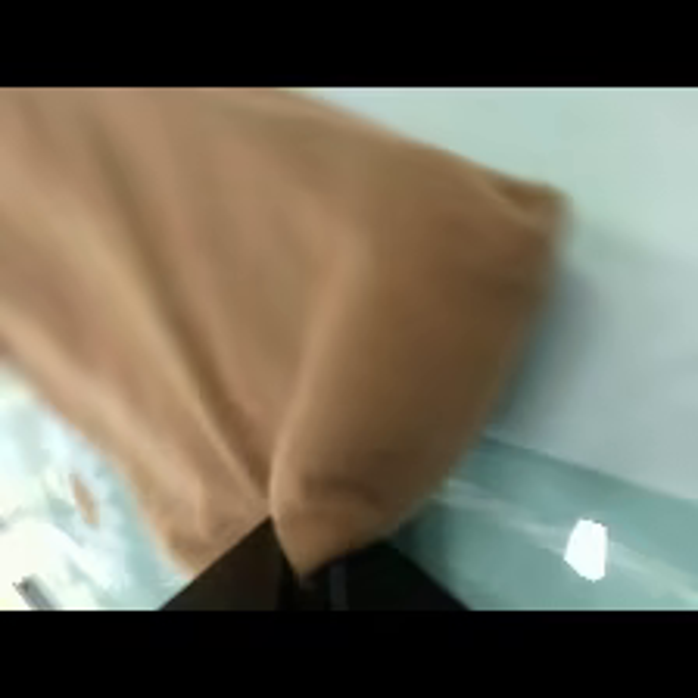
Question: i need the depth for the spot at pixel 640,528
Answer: About 5.8 inches.

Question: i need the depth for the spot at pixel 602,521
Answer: About 6.0 inches.

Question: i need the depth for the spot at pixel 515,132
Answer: About 5.5 inches.

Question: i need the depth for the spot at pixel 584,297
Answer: About 5.4 inches.

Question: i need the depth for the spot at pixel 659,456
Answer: About 5.3 inches.

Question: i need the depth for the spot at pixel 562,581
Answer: About 6.6 inches.

